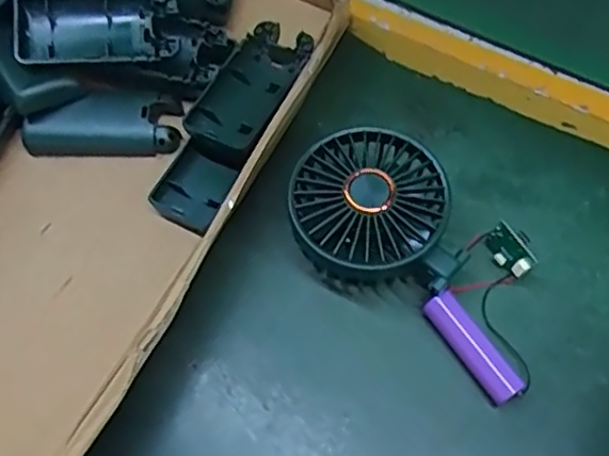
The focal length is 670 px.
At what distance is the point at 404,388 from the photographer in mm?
357

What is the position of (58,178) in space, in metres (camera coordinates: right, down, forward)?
(-0.150, -0.030, 0.416)

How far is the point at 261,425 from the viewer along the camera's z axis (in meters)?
0.351

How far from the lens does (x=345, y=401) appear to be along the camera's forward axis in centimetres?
35.5

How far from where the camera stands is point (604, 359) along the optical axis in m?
0.364

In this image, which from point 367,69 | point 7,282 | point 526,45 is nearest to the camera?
point 7,282

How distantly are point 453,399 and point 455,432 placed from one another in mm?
18

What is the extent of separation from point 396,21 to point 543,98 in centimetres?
11.4

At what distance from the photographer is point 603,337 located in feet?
1.208

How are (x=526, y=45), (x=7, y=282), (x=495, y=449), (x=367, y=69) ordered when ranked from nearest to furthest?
(x=495, y=449), (x=7, y=282), (x=367, y=69), (x=526, y=45)

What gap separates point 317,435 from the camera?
34.9 cm

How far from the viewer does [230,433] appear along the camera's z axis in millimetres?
352

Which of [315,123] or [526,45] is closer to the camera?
[315,123]

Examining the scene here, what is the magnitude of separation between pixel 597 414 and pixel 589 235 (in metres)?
0.105

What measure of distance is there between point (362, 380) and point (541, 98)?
0.732 ft

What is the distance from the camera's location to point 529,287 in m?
0.380

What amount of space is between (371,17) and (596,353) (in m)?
0.265

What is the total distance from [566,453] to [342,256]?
6.16 inches

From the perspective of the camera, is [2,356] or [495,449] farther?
[2,356]

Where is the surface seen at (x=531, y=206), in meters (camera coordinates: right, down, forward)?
(0.138, -0.013, 0.402)

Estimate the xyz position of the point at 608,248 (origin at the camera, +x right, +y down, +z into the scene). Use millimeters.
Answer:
(180, 12, 388)

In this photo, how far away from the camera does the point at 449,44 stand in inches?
18.05
